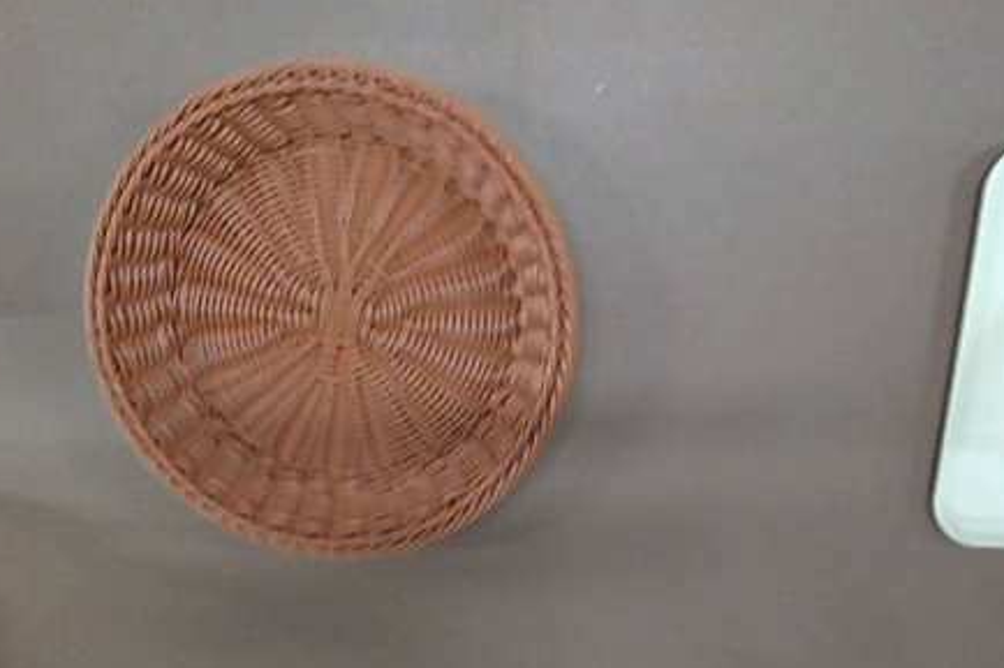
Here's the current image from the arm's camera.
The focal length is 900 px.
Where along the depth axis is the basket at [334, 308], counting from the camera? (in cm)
Close to 56.5 cm.
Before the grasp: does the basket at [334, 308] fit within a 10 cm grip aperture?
No
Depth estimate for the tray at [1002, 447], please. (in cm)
Around 59.7 cm.
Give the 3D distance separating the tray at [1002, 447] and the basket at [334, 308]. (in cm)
I'd say 44.9 cm.
